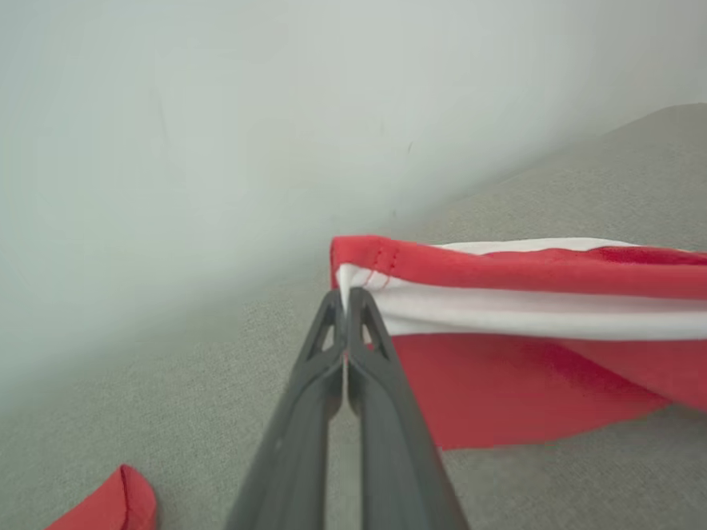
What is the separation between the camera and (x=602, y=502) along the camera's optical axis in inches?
7.81

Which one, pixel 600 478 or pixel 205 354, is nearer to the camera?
pixel 600 478

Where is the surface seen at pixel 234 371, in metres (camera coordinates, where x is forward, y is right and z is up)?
(0.280, -0.086, -0.077)

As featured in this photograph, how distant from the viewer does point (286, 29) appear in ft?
1.094

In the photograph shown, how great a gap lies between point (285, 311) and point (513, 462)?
0.616ft

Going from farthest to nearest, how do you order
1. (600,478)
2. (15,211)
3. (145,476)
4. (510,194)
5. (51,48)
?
(510,194), (15,211), (51,48), (145,476), (600,478)

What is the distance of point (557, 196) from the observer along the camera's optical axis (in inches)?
15.21

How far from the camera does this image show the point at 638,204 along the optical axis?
1.183 ft

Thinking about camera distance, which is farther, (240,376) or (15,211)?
(15,211)

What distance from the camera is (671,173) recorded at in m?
0.390

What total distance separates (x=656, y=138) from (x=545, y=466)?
1.374 ft

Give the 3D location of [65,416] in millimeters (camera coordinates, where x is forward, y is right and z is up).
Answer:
(277, -213, -112)

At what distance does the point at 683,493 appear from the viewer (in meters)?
0.197

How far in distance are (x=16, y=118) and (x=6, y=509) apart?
0.275 meters

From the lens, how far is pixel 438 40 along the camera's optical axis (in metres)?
0.405

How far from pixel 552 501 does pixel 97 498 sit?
0.251 meters

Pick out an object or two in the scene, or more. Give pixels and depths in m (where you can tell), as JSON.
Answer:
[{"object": "pale wall", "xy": [68, 144], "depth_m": 0.301}, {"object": "cushion", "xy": [627, 504], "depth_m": 0.197}, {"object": "shorts", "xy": [548, 375]}]

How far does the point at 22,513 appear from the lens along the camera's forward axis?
0.227 metres
